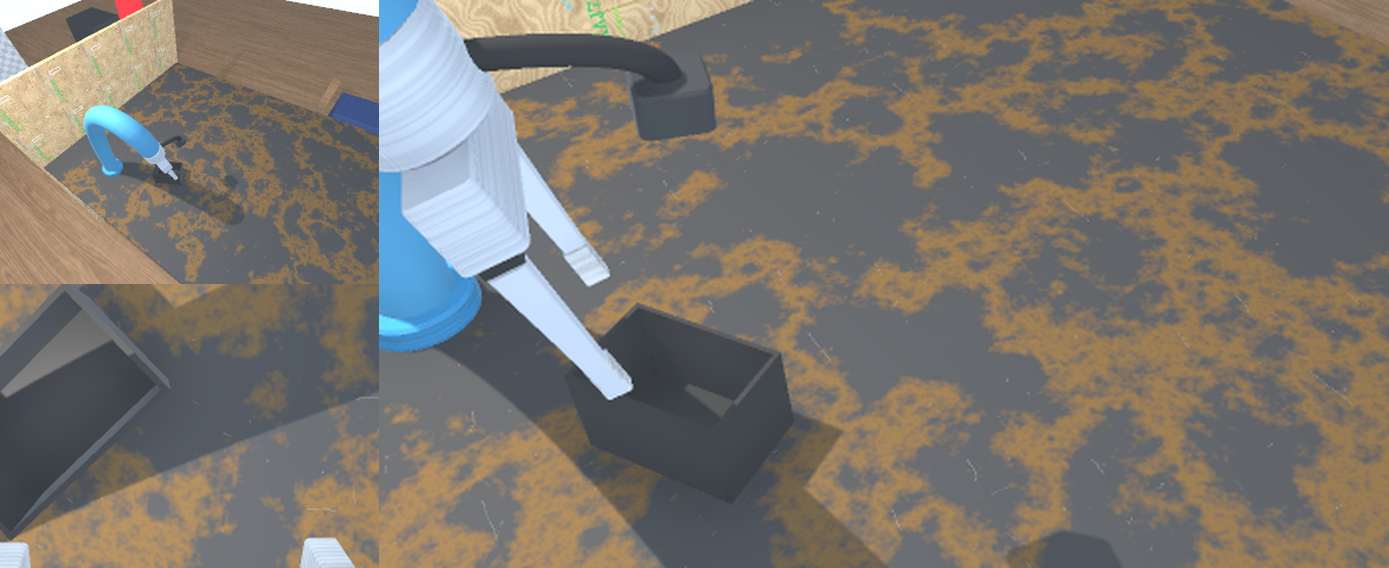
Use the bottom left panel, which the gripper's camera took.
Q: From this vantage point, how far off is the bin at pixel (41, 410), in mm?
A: 266 millimeters.
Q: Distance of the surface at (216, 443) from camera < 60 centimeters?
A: Yes.
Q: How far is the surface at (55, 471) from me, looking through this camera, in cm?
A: 27.4 centimeters.
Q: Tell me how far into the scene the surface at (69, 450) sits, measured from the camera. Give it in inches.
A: 10.7 inches.
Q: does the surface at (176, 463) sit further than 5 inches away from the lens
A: Yes.
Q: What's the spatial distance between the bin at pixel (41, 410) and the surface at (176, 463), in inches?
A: 3.8 inches.
